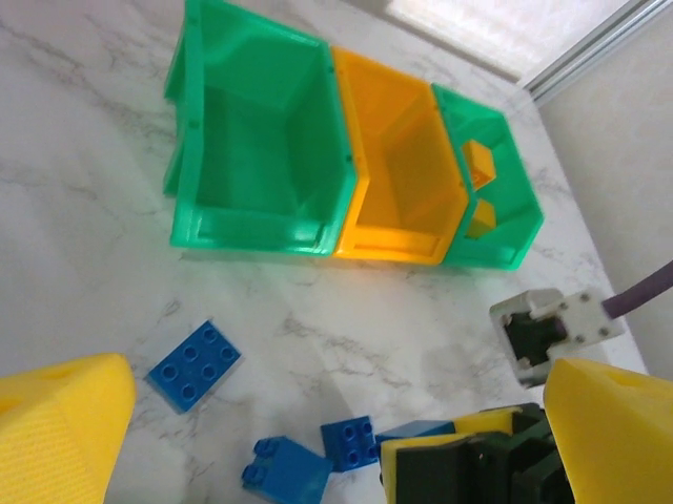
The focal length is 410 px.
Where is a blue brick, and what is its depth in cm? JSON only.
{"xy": [349, 441], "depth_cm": 27.7}
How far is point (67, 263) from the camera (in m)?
0.250
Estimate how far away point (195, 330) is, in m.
0.274
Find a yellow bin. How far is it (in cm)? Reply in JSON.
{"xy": [410, 198], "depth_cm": 41.5}
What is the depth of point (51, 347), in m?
0.229
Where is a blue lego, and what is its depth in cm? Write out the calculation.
Location: (192, 368)
Endpoints: (164, 395), (223, 337)
Apparent size = √((223 − 164)² + (395 − 337)²) = 83 px
Physical size ≈ 4.7 cm
Distance from the camera = focal length × physical size / apparent size = 410 × 4.7 / 83 = 23.2 cm
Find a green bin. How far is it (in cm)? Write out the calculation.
Location: (501, 249)
Endpoints: (485, 106), (494, 267)
Apparent size = √((494 − 485)² + (267 − 106)²) = 161 px
Physical size ≈ 18.3 cm
Distance from the camera = focal length × physical size / apparent size = 410 × 18.3 / 161 = 46.6 cm
